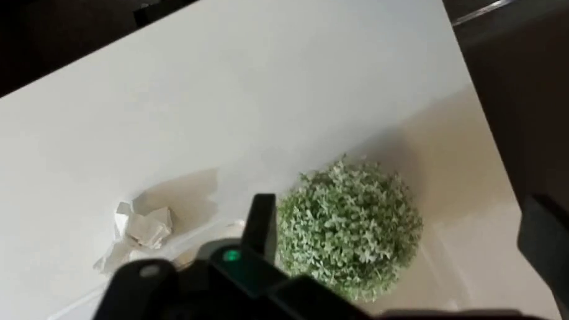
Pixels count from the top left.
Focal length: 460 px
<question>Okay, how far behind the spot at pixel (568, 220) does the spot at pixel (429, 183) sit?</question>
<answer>around 303 mm</answer>
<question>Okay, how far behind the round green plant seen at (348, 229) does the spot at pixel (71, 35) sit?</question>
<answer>around 856 mm</answer>
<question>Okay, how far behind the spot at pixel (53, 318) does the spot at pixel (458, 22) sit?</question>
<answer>around 500 mm</answer>
